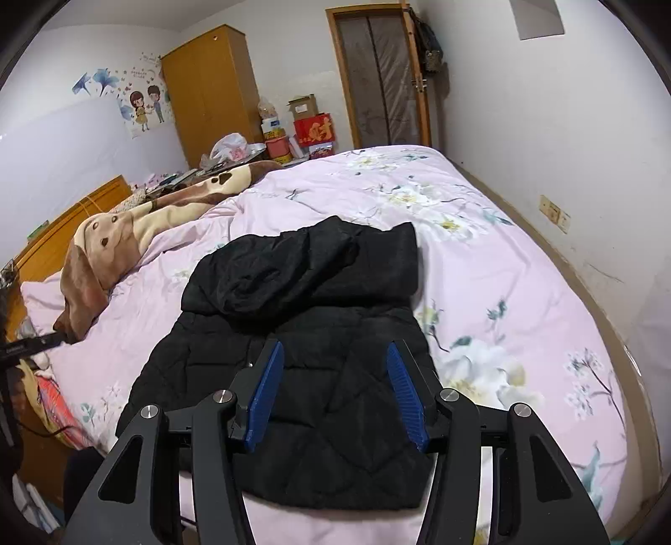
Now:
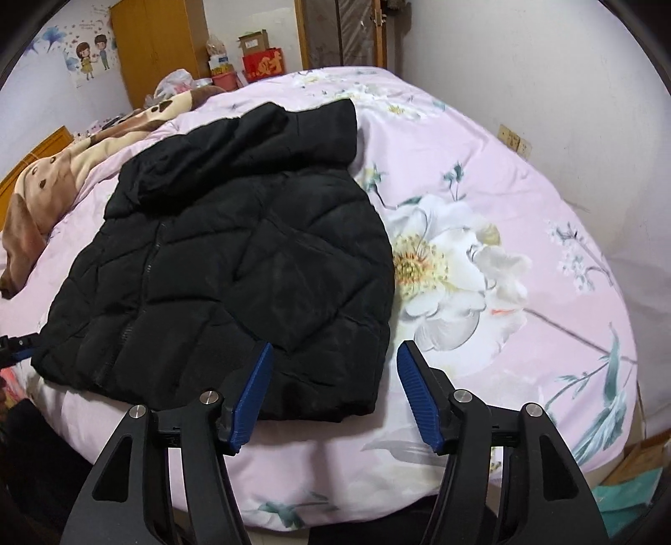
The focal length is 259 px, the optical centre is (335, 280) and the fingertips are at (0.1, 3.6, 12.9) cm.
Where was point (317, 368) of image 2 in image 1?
[388, 484]
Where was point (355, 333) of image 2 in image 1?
[414, 466]
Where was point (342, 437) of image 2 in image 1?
[397, 519]
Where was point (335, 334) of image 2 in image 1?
[401, 465]
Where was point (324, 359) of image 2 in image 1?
[393, 479]
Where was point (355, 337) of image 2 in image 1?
[414, 469]
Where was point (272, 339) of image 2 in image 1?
[360, 463]
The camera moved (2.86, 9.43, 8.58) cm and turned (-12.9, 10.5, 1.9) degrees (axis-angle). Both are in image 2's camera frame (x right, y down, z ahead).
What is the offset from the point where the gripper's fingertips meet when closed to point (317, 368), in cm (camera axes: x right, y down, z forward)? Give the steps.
Match in image 1: (388, 484)
Lens distortion: too large to triangulate
Depth: about 14.3 cm
Right of the camera: about -1.0 cm
Down from the camera: about 5.1 cm
Offset = (right, down, depth) - fingertips = (-1.0, 5.1, 14.3) - (0.1, 3.6, 12.9) = (-1.1, 1.5, 1.4) cm
If I closed now, would that point be between the fingertips? maybe
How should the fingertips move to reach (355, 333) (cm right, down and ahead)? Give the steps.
Match in image 1: (414, 466)
Lens distortion: too large to triangulate
Depth: about 15.5 cm
Right of the camera = (x - centre x) * depth / focal length = (355 - 335) * 15.5 / 259 = 1.2 cm
Down from the camera = (y - centre y) * depth / focal length = (333 - 280) * 15.5 / 259 = 3.2 cm
Offset = (right, down, depth) - fingertips = (1.2, 3.2, 15.5) - (0.1, 3.6, 12.9) = (1.1, -0.4, 2.6) cm
If I closed now, would that point be between the fingertips? no
